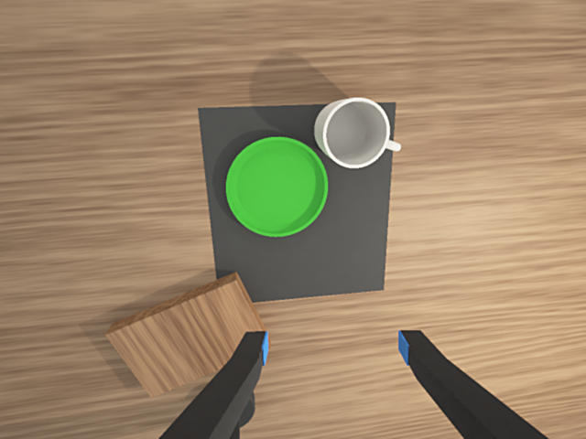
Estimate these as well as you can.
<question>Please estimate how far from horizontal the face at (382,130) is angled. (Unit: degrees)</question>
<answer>88</answer>
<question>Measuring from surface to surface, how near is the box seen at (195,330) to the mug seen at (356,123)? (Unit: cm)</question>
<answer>20.6</answer>
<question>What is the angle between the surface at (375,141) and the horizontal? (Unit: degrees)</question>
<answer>88</answer>
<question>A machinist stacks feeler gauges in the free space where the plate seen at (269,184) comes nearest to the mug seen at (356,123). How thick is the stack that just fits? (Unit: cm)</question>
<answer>0.9</answer>
